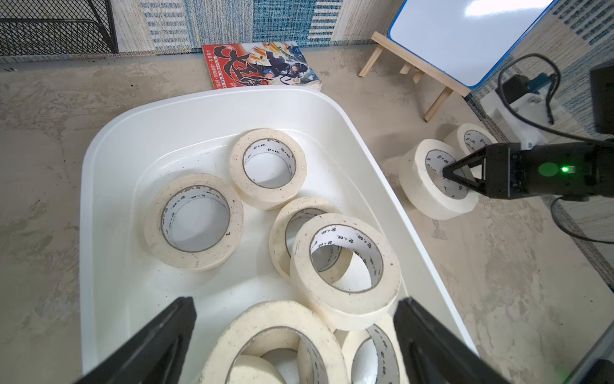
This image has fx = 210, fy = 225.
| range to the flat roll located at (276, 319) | 18 centimetres |
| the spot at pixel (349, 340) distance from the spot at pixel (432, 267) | 12 centimetres |
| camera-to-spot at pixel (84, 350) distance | 15 centimetres |
